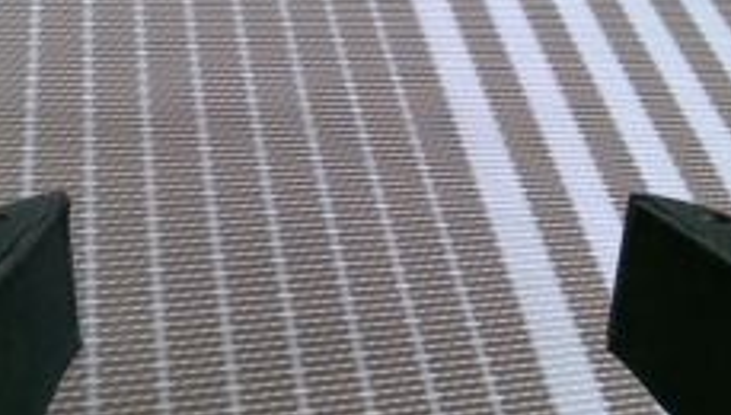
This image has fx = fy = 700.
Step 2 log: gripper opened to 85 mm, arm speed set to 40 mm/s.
**Who's farther from the camera here, the surface at 410,397 or the placemat at 279,129? Answer in a sentence.**
Comparing how far the surface at 410,397 and the placemat at 279,129 are from the camera, the farther is the placemat at 279,129.

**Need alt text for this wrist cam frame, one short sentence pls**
Two dark gripper fingers open above a brown woven surface with pale stripes.

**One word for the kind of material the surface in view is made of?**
Woven

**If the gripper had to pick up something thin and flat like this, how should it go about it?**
Pinch it at an edge

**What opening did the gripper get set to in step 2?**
The gripper was opened to 85 mm.

